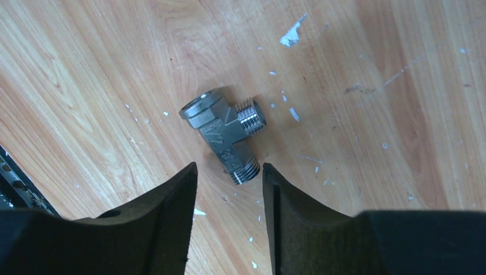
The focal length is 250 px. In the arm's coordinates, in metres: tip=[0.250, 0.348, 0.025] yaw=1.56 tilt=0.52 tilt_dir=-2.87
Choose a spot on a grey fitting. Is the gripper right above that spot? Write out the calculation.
Grey fitting: at (227, 124)
Going straight down, the gripper lands at: (230, 168)
Gap right in the image ≈ 0.002 m
Gap up in the image ≈ 0.032 m
Image right, in the arm's axes = (cos(yaw), sin(yaw)) = (cos(1.56), sin(1.56)) = (0.011, 1.000)
Image up, in the arm's axes = (-sin(yaw), cos(yaw)) = (-1.000, 0.011)
Move = gap right × image right + gap up × image up = 0.002 × (0.011, 1.000) + 0.032 × (-1.000, 0.011) = (-0.032, 0.002) m
New position = tip + move = (0.250, 0.348) + (-0.032, 0.002) = (0.218, 0.350) m
Length of the move = √((-0.032)² + 0.002²) = 0.032 m
Lined up (within 0.02 m)? 0.032 ≥ 0.02, so no
